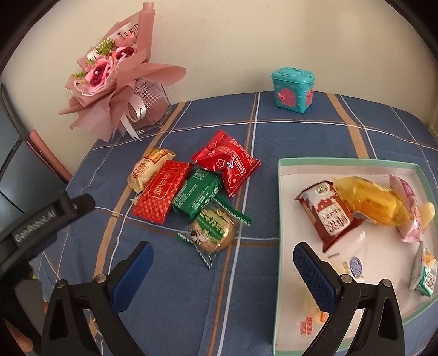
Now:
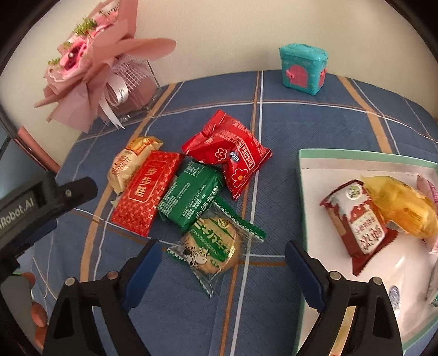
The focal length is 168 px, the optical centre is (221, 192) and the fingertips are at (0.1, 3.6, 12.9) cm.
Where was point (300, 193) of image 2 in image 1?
[278, 192]
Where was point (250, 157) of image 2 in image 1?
[242, 165]
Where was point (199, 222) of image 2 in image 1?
[203, 212]
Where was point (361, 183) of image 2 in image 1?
[330, 182]
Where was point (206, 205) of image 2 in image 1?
[208, 201]
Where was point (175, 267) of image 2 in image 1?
[183, 248]
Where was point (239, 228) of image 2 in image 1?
[232, 216]
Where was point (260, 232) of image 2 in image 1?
[248, 219]
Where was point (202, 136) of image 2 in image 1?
[207, 150]
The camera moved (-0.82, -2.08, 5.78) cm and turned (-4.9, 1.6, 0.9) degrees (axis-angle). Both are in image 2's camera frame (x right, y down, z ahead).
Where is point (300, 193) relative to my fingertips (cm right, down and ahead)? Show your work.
Same point in image 1: (278, 192)
Lens distortion: too large to triangulate
Depth by eye ~ 15.4 cm
Right of the camera ~ 7.8 cm
Down from the camera ~ 0.1 cm
From the fingertips = (right, down, depth) - fingertips = (7.8, 0.1, 15.4) - (0.1, 3.6, 12.9) = (7.7, -3.5, 2.5) cm
Between the fingers? no
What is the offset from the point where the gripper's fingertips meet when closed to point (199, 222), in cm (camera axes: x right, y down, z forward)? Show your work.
Same point in image 1: (203, 212)
Lens distortion: small
With the camera's turn undone = (203, 212) rotated by (4.9, -1.6, -0.9) degrees = (199, 198)
Parallax in y = 198 - 222 = -24 px
Pixels from centre = 198 - 192 = 6 px
Depth = (focal length * move down - pixels from centre * move ahead) / parallax = (168 * (-2.08) - 6 * 5.78) / (-24) = (-349.44 - 34.68) / (-24) = -384.12 / (-24) = 16.0 cm
Right of the camera = (x - centre x) * depth / focal length = (199 - 221) * 16.0 / 168 = -2.1 cm
Down from the camera = (y - centre y) * depth / focal length = (222 - 192) * 16.0 / 168 = 2.9 cm
From the fingertips = (right, down, depth) - fingertips = (-2.1, 2.9, 16.0) - (0.1, 3.6, 12.9) = (-2.2, -0.7, 3.1) cm
Between the fingers? no
